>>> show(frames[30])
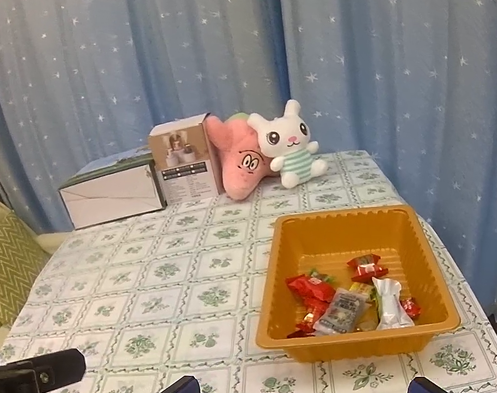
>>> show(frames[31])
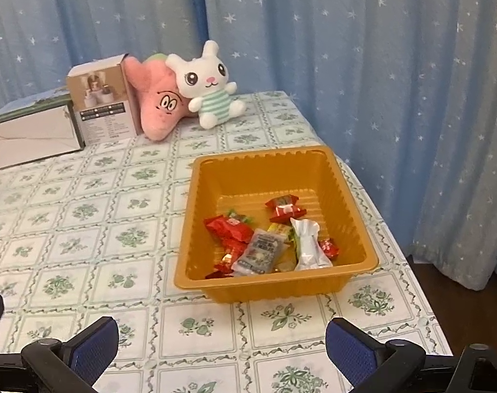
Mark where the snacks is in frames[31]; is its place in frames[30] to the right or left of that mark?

Right

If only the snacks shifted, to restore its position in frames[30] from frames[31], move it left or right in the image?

Right

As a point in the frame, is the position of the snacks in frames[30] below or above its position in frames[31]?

Below

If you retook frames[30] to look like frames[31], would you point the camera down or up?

Down

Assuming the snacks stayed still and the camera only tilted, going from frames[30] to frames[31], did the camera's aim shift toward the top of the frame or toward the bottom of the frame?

Toward the bottom of the frame

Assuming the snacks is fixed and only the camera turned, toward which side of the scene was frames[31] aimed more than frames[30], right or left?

Right

